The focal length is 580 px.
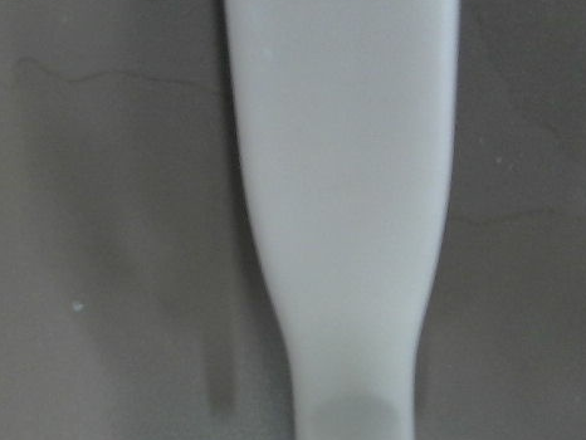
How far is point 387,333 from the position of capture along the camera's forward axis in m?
0.137

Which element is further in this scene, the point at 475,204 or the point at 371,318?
the point at 475,204

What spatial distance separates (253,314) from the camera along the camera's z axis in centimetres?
16.8

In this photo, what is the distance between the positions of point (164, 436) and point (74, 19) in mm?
123

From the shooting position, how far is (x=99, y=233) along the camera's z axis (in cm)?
16.1

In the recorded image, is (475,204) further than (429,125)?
Yes

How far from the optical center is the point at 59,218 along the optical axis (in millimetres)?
160

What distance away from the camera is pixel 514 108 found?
15.3cm

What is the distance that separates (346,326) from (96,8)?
0.326 feet

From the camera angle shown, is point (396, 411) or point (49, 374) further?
point (49, 374)

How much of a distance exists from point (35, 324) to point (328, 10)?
0.120 meters

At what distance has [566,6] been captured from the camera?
0.147 meters

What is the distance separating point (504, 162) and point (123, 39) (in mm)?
104

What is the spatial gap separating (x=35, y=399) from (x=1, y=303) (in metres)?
0.032

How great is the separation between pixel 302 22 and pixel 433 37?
0.030 m

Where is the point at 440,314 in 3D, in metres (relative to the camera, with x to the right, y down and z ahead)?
(0.043, 0.027, 0.168)

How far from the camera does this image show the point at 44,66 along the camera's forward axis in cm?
15.0

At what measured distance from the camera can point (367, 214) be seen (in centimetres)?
13.2

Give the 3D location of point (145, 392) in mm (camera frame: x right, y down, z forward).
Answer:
(-45, 53, 174)

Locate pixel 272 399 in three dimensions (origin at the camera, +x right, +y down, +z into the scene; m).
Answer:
(-0.006, 0.055, 0.175)

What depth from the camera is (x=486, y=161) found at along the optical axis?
0.156 m
